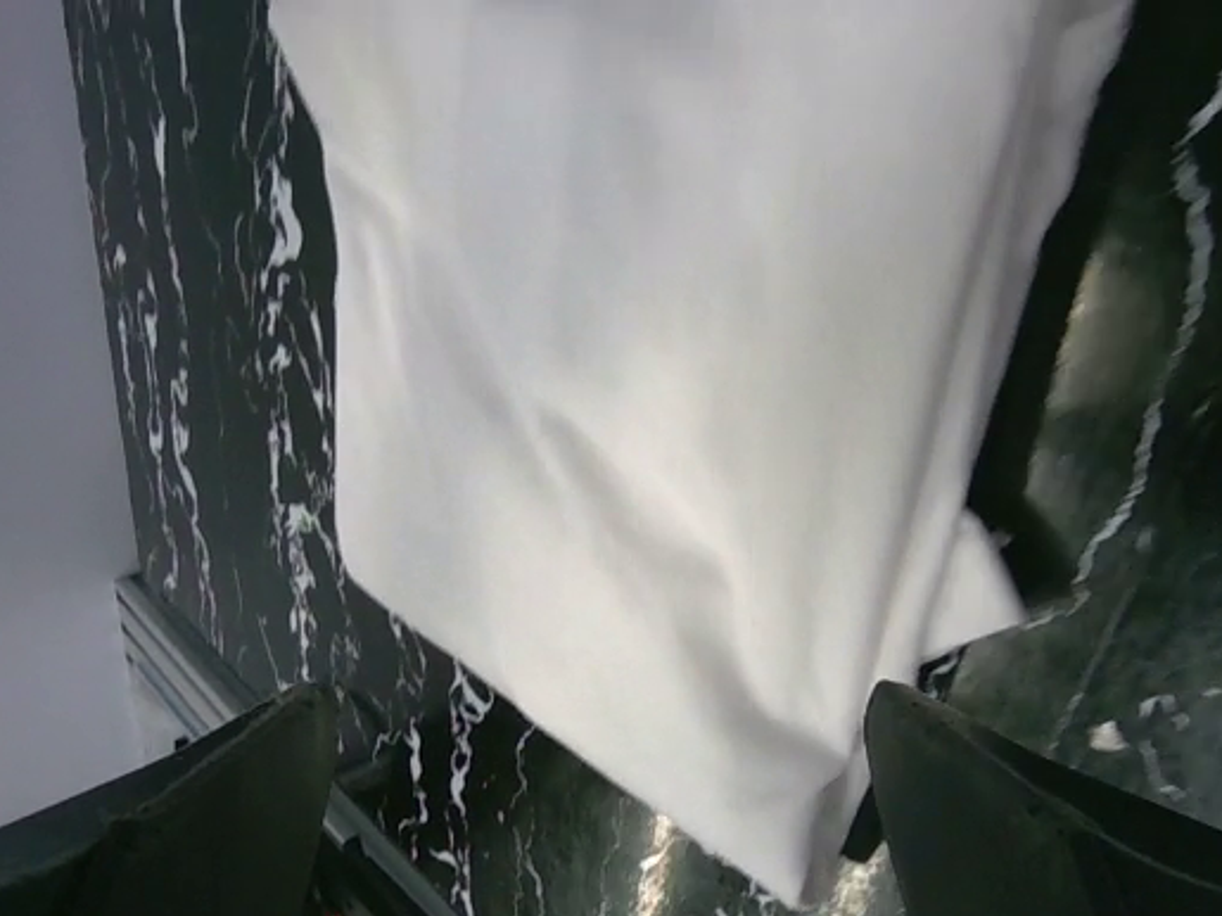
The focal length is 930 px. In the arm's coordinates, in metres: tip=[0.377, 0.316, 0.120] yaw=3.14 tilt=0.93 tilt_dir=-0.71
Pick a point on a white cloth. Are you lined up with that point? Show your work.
White cloth: at (686, 259)
Where the gripper would land if lowered vertically: (871, 581)
Gap right in the picture ≈ -0.046 m
Gap up in the picture ≈ 0.067 m
Picture right, in the arm's axes = (cos(yaw), sin(yaw)) = (cos(3.14), sin(3.14)) = (-1.000, 0.002)
Picture up, in the arm's axes = (-sin(yaw), cos(yaw)) = (-0.002, -1.000)
Move = gap right × picture right + gap up × picture up = -0.046 × (-1.000, 0.002) + 0.067 × (-0.002, -1.000) = (0.046, -0.067) m
Target = tip + move = (0.377, 0.316) + (0.046, -0.067) = (0.423, 0.249) m
Distance to move = √(0.046² + (-0.067)²) = 0.081 m
Lined up (within 0.02 m)? 0.081 ≥ 0.02, so no
